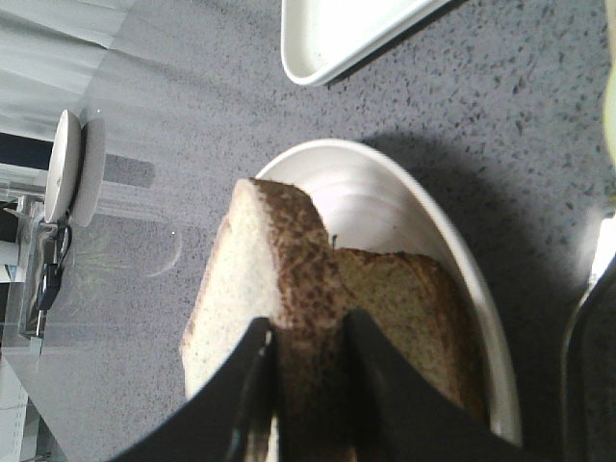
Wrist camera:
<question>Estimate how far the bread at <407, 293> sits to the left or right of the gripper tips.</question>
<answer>Right: 2.9cm.</answer>
